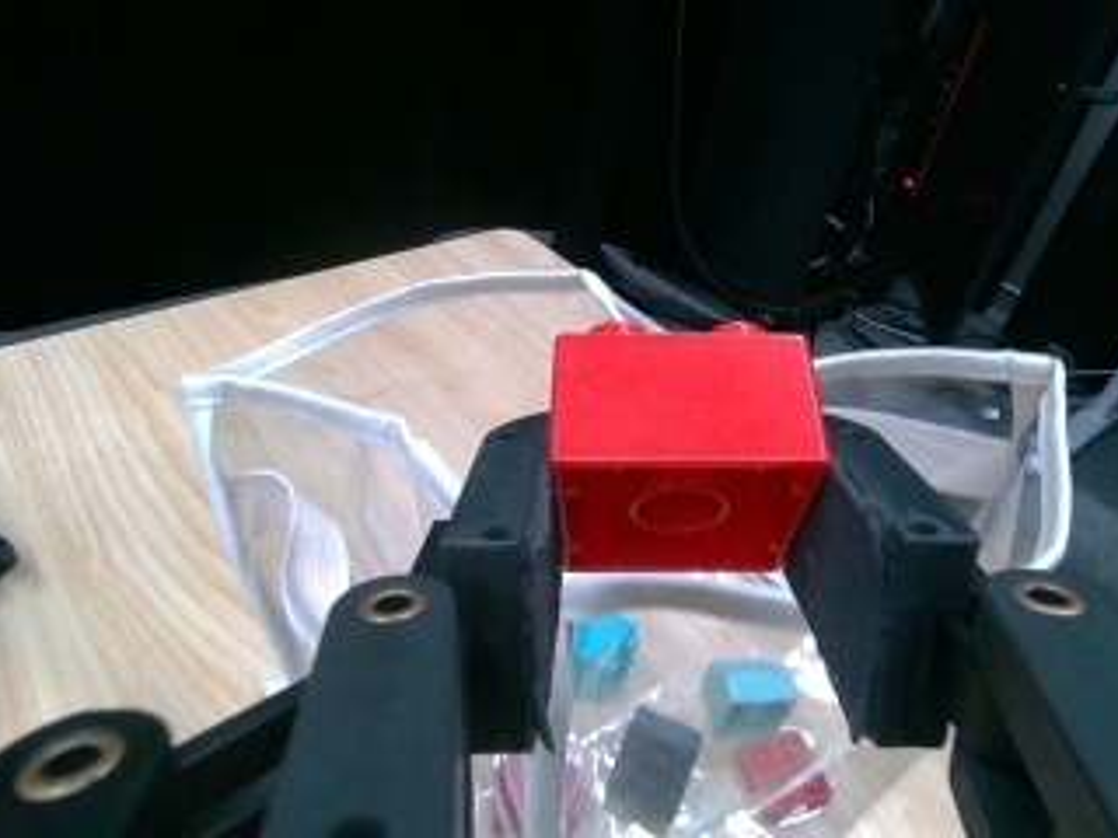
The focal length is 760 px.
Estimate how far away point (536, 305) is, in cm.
60.7
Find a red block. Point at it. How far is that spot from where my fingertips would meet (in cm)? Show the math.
Where the fingertips would meet: at (673, 477), depth ≈ 11.2 cm
Red block: at (690, 455), depth ≈ 9.1 cm
Ahead = object depth − fingertip depth = 9.1 − 11.2 = -2.1 cm
Right of the fingertips ≈ 0.0 cm
Down from the fingertips ≈ -0.4 cm
Total distance = √(ahead² + right² + down²) = √((-2.1)² + 0.0² + (-0.4)²) = 2.1 cm
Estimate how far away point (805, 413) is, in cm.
9.4
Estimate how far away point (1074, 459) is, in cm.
171.9
